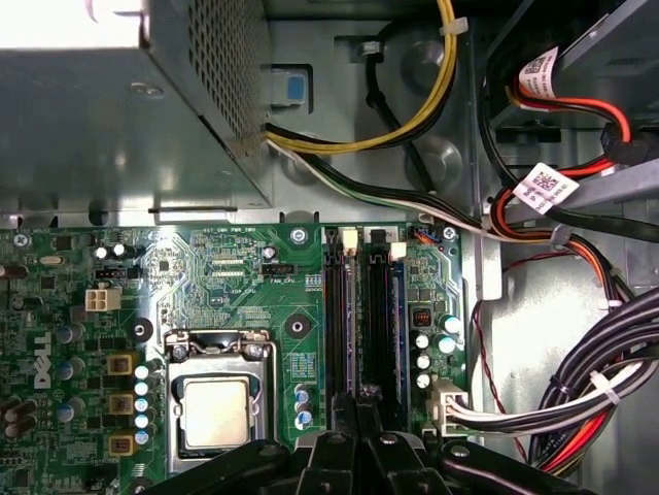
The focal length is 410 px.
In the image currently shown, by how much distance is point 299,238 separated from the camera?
197 mm

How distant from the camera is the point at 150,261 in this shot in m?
0.195

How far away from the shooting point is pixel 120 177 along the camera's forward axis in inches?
5.29

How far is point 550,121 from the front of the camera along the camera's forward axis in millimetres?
197

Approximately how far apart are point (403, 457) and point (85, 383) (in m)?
0.165

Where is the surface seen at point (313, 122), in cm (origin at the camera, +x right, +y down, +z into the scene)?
(-0.8, -6.8, 21.1)

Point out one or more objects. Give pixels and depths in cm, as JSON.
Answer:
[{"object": "narrow strip", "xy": [350, 310], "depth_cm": 19.0}]

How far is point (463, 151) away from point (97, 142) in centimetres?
17.1

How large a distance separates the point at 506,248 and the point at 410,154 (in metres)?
0.070

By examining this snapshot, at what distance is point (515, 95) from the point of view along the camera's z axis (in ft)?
0.519

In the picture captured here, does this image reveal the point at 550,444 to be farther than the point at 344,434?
Yes

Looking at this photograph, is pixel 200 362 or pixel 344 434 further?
pixel 200 362

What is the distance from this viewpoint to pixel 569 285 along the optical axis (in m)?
0.215

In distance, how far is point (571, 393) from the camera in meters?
0.149

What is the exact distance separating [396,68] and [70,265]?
19.1 cm

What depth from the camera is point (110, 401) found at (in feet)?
0.605

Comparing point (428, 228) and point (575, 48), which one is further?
point (428, 228)

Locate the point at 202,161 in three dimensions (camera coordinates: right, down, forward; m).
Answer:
(-0.036, -0.026, 0.117)
